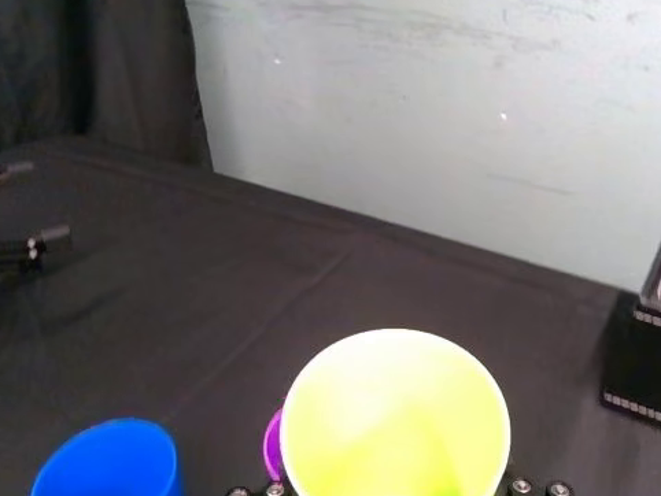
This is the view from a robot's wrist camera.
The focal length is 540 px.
How far back from the lens is pixel x=137, y=277? [centimetres] Roughly is fine.

53

which of pixel x=339, y=248 and pixel x=284, y=48 does the camera see from farther away

pixel x=284, y=48

Using depth, how far is pixel x=80, y=236 from pixel x=257, y=221? [centimetres] Roughly is fine.

19

Is pixel x=379, y=19 more than 100 cm from where the picture was taken? True or false?

False

What's the depth of pixel x=80, y=236 in this frame? [centimetres] Roughly is fine.

60

Checking: how far is pixel x=257, y=221 from my camera right now? [centimetres] Roughly is fine.

61

At what distance from the camera does pixel x=508, y=210 appear? [centimetres] Roughly is fine.

79

